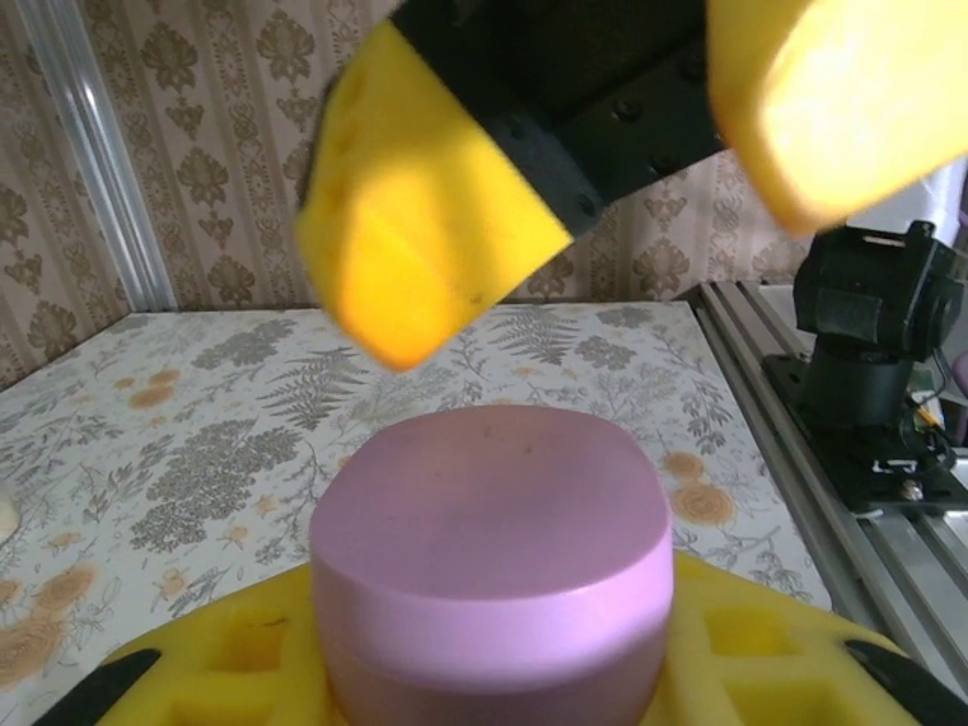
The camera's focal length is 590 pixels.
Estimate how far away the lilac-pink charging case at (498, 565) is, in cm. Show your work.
True size ≈ 3.5 cm
Endpoints: (312, 565), (672, 565)
Size in the image = 672 - 312 = 360 px
Distance from the camera = focal length · true size / size in the image = 590 · 3.5 / 360 = 5.7 cm
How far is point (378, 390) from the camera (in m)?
0.54
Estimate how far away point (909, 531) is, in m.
0.34
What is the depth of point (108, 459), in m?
0.47
